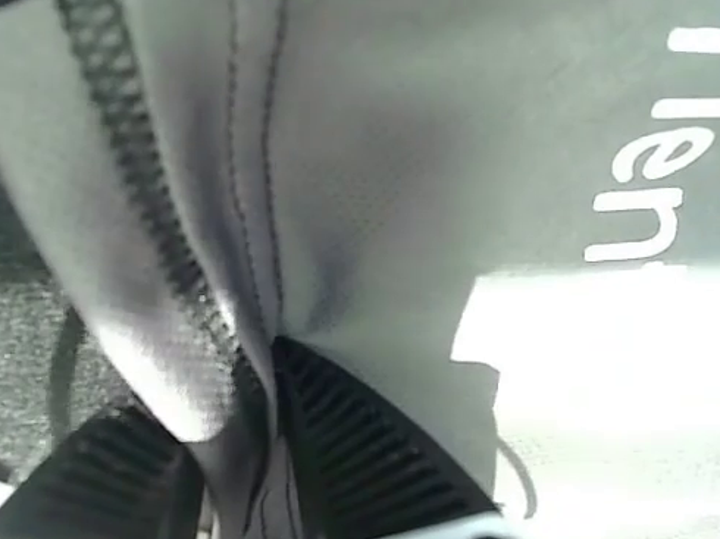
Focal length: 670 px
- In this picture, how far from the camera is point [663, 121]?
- about 95 mm
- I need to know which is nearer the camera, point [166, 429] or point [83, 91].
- point [83, 91]
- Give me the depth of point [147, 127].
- about 78 mm
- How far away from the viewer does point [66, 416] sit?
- about 104 mm
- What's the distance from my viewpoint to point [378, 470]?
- about 92 mm
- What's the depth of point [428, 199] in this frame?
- about 98 mm
